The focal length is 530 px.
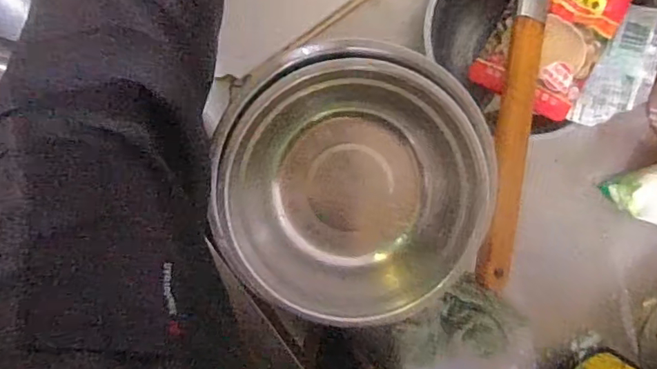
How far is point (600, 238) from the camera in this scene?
26.76 inches

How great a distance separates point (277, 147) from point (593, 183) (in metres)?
0.418

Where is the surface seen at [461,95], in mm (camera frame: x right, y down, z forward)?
(113, -75, 455)

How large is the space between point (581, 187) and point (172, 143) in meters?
0.531

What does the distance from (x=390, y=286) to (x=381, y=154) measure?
0.128 metres

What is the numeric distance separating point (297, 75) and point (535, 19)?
0.290 m

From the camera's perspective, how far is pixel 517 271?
0.676 meters

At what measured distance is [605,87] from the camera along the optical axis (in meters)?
0.579

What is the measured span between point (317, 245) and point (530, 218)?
30.2cm

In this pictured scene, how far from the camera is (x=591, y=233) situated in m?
0.680

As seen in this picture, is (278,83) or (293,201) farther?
(293,201)

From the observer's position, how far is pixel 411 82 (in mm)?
461

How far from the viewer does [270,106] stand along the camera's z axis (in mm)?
457

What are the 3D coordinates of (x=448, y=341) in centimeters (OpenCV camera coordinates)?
(15.2, 19.8, 66.4)

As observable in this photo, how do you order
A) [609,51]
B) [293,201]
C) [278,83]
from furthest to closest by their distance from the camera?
[609,51], [293,201], [278,83]

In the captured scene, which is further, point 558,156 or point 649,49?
point 558,156

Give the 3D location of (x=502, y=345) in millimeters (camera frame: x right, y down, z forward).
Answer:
(222, 206, 669)

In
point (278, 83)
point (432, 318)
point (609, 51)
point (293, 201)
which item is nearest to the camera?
point (278, 83)

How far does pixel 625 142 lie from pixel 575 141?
6.4 cm

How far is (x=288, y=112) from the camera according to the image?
1.666 ft

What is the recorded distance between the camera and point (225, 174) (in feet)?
1.500

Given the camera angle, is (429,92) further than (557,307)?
No

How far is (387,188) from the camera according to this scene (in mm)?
530
